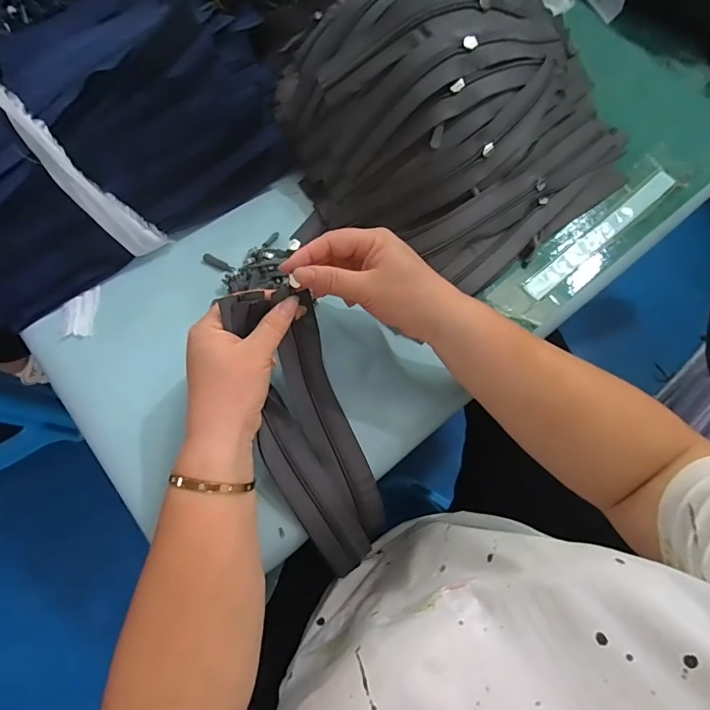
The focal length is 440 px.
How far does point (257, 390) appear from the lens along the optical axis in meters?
0.32

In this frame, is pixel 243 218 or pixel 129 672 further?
pixel 243 218

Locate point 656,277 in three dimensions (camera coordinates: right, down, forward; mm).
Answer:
(804, -206, 1161)

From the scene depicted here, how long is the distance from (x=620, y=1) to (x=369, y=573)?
708mm

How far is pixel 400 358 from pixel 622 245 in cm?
26.1

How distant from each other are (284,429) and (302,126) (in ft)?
0.95

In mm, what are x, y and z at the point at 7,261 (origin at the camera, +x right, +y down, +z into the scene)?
(-316, -85, 397)

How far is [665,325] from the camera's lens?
3.794 ft

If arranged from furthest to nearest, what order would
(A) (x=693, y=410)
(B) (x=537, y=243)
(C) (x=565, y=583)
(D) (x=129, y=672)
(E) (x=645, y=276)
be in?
(E) (x=645, y=276) > (A) (x=693, y=410) > (B) (x=537, y=243) > (D) (x=129, y=672) > (C) (x=565, y=583)

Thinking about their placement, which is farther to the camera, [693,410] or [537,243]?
[693,410]

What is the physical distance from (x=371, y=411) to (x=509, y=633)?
7.72 inches

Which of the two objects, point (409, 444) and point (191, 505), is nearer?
point (191, 505)

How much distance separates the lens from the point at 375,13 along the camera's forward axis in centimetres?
38.3

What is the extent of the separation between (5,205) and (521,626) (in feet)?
1.58

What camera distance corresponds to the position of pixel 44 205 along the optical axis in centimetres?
37.8

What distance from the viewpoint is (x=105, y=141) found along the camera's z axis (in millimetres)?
385

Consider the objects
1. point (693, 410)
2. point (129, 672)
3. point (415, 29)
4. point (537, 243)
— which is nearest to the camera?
point (129, 672)

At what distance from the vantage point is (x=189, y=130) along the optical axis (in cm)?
41.7

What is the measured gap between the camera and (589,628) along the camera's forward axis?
0.21m

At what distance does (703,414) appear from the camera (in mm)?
982

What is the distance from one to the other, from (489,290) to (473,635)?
0.957ft

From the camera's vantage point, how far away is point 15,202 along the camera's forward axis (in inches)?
14.36

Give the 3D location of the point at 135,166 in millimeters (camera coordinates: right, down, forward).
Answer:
(-202, -173, 401)
